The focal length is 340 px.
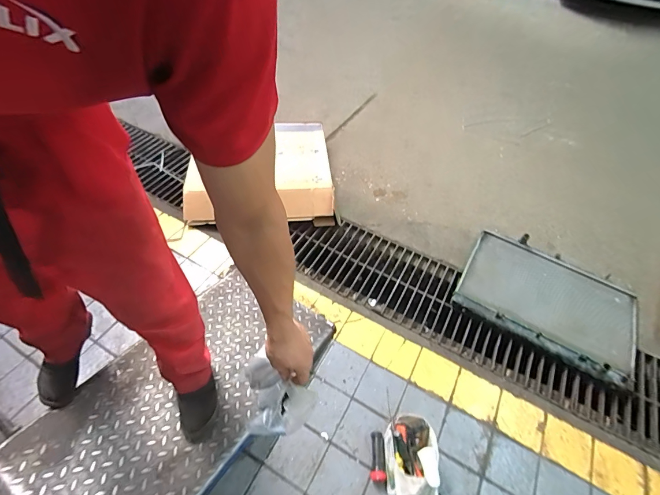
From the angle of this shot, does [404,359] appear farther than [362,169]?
No

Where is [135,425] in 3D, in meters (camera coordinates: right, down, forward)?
(-0.553, 0.507, 0.974)

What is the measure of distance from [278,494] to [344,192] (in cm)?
140.6

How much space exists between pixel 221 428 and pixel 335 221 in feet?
3.451

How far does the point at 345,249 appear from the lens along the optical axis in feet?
5.578

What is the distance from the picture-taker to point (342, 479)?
3.248 feet

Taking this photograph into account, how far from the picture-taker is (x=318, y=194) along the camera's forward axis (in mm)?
1728

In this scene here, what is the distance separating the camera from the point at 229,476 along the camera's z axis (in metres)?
1.002

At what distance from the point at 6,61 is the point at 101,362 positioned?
1258mm

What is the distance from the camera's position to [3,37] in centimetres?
20.0

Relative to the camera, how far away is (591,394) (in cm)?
113.3

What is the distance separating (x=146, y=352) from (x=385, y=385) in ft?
2.677

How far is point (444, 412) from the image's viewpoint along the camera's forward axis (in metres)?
1.116

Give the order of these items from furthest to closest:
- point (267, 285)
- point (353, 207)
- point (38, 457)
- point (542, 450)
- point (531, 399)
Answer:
point (353, 207), point (531, 399), point (542, 450), point (38, 457), point (267, 285)

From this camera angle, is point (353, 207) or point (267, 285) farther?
point (353, 207)

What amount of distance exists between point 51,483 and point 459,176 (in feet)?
7.173

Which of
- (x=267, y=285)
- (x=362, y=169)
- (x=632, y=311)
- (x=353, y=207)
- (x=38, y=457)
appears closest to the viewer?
(x=267, y=285)

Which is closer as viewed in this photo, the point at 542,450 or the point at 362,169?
the point at 542,450

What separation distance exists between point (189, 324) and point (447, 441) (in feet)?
2.769

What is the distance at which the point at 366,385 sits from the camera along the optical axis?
1185mm

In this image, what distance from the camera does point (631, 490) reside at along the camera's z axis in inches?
35.66

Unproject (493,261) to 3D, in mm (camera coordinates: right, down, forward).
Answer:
(730, 63, 1525)

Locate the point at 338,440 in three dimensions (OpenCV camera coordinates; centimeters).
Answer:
(2.6, 60.0, 106.7)
